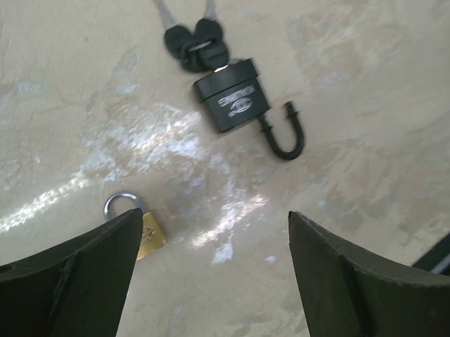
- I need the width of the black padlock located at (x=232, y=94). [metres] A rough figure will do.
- 0.05m
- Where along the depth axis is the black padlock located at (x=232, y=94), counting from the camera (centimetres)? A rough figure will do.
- 23cm
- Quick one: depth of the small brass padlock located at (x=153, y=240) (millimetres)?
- 227mm
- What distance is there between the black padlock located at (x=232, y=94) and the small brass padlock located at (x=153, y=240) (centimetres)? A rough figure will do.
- 14cm
